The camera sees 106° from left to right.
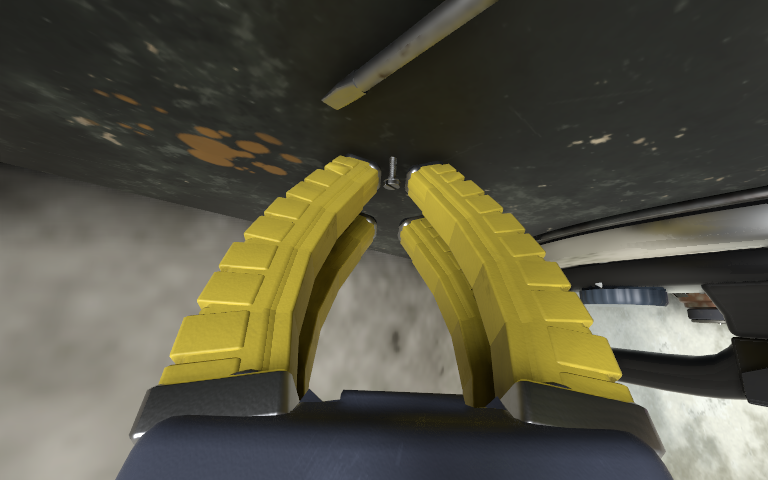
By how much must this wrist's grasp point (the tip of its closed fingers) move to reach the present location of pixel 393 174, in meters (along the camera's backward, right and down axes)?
(0.012, 0.001, -0.012)

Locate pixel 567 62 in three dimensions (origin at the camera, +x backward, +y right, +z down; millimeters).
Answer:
(-82, 51, -49)

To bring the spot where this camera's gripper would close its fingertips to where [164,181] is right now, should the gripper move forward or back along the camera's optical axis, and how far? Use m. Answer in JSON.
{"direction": "forward", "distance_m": 0.034}

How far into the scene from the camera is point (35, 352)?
0.17 meters

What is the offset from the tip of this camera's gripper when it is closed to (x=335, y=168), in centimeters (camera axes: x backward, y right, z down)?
(2.5, -2.3, -1.1)

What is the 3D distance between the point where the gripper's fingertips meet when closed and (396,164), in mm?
19

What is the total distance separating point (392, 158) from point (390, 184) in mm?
14

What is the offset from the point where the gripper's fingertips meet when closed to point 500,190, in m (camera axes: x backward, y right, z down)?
(-0.021, 0.063, -0.010)

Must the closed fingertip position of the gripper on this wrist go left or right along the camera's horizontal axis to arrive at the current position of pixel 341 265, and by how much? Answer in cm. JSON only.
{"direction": "left", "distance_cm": 2.1}

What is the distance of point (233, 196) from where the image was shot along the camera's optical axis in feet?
0.65

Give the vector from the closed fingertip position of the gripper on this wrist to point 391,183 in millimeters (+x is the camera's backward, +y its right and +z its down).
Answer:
(16, 0, -7)

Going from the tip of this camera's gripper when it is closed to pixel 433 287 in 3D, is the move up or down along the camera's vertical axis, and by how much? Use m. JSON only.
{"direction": "down", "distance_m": 0.039}

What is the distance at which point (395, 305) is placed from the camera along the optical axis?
0.38 m

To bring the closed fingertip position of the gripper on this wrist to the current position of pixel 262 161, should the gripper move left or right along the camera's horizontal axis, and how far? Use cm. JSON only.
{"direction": "left", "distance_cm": 6.4}

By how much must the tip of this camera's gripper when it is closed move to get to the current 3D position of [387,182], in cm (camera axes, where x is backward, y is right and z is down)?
(1.3, -0.1, -0.8)

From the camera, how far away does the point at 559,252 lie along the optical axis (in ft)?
0.77

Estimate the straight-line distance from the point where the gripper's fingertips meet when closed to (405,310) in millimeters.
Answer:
267

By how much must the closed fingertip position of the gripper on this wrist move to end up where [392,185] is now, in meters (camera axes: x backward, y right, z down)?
(0.014, 0.001, -0.006)
